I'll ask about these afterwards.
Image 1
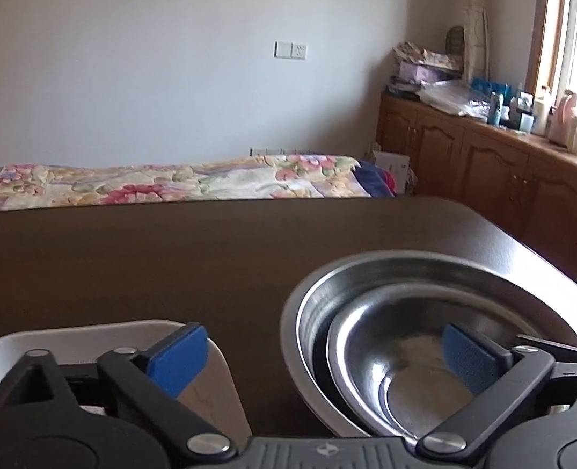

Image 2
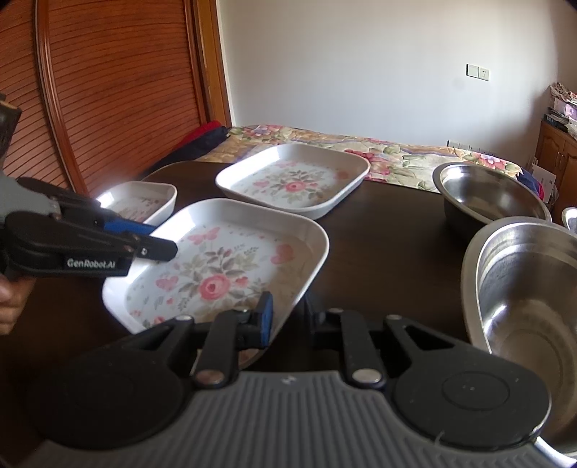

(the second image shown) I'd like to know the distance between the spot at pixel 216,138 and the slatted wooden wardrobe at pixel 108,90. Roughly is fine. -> I get 0.5 meters.
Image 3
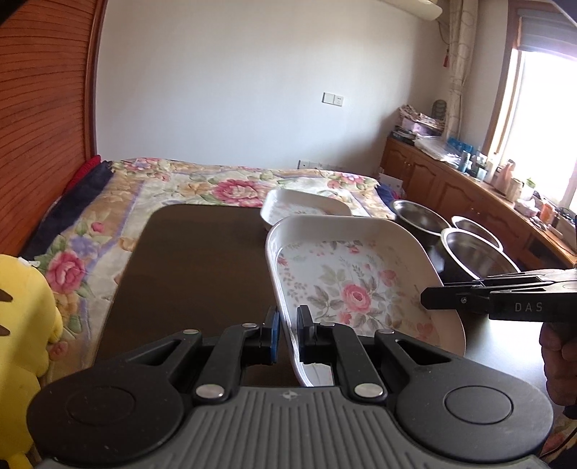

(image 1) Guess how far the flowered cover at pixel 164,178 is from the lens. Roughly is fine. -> That's 1.3 meters.
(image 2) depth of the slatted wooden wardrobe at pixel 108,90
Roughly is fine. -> Depth: 0.6 meters.
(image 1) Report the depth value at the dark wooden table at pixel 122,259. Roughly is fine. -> 0.3 meters from the camera.
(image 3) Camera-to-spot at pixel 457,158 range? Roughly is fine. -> It's roughly 1.5 meters from the lens.
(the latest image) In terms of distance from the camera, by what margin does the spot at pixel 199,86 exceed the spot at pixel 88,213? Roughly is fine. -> Roughly 0.9 meters farther from the camera.
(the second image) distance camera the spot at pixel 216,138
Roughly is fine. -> Maybe 1.1 meters.
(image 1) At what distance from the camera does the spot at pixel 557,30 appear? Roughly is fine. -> 1.4 meters, roughly.
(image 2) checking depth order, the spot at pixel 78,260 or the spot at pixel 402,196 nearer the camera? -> The spot at pixel 78,260 sits closer.
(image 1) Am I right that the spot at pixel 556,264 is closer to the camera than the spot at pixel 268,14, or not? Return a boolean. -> true
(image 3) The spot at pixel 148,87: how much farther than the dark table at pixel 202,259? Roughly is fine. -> Around 1.2 meters, I think.
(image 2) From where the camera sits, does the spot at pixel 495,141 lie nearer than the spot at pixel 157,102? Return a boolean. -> false
